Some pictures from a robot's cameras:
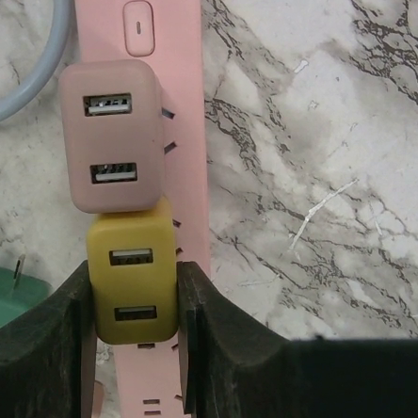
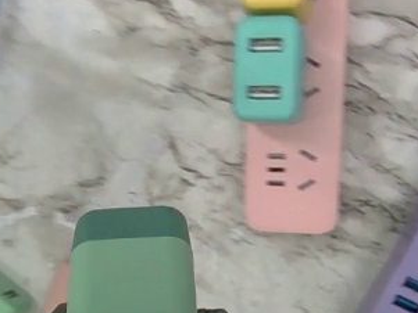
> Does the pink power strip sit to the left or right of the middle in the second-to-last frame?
left
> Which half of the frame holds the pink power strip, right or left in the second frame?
right
